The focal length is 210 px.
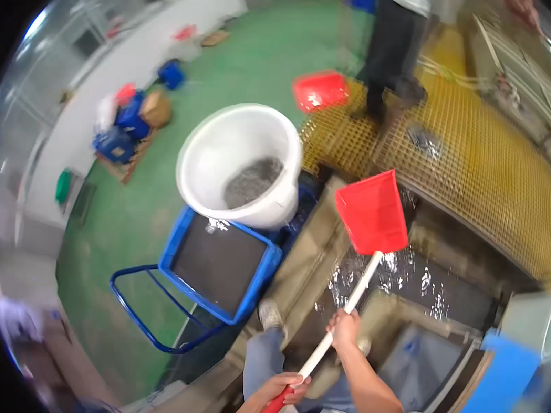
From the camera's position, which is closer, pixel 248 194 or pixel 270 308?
pixel 270 308

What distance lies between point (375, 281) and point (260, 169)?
1.072 meters

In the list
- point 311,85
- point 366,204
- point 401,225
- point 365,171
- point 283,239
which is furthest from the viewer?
point 283,239

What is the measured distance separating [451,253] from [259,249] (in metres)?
1.532

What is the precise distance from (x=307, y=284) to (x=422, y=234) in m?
0.891

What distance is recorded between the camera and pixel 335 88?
0.999m

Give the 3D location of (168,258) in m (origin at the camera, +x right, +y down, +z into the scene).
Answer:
(-0.667, 0.313, 1.163)

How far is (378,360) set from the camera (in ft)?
3.028

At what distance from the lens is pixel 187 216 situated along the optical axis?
1206mm

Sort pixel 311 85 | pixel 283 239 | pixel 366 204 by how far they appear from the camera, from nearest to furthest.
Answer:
pixel 366 204 < pixel 311 85 < pixel 283 239

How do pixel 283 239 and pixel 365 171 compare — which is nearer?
pixel 365 171

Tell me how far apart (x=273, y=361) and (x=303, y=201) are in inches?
42.02

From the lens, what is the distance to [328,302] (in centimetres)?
139.3

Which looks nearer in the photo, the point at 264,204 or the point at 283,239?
the point at 264,204

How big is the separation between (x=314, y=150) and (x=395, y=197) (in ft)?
3.258

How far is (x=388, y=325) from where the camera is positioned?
1034mm

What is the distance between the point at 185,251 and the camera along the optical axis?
1.180m

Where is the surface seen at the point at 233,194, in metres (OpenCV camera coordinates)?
(-0.248, -0.073, 1.227)

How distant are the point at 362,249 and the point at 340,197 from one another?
23.2cm

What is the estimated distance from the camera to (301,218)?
1.400 m

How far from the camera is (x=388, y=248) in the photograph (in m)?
0.693

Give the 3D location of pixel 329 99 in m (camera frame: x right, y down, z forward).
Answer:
(0.299, -0.623, 1.087)

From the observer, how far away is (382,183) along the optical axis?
68.1 centimetres
